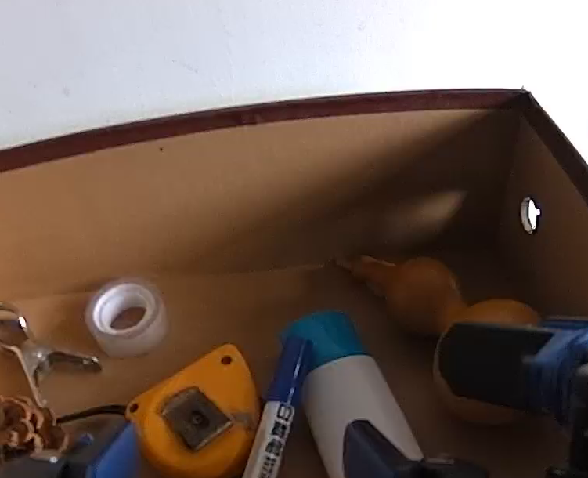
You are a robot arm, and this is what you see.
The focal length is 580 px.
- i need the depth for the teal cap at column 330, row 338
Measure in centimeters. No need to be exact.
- Roughly 28 cm.
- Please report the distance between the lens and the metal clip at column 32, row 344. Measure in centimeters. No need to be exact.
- Roughly 30 cm from the viewpoint.
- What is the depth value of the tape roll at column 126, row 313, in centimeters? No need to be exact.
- Around 32 cm.
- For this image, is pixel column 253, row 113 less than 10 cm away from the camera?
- no
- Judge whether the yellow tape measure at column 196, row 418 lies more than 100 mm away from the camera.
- yes
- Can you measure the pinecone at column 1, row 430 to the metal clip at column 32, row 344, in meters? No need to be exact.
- I'd say 0.07 m.
